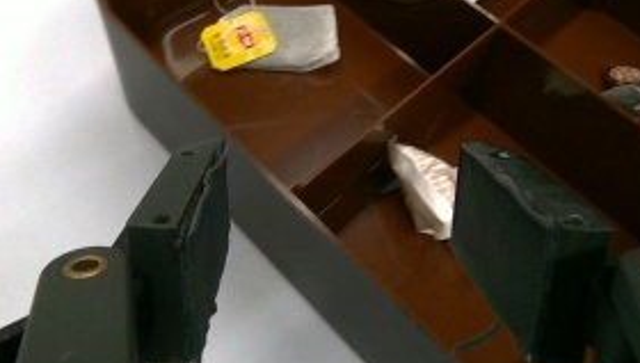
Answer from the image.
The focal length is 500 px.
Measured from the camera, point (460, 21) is 21.5cm away.
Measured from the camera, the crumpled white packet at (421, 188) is 18.5cm away.
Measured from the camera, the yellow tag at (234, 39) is 22.7cm away.
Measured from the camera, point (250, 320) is 18.5cm away.
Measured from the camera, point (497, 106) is 22.8cm away.
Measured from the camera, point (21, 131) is 20.3cm away.
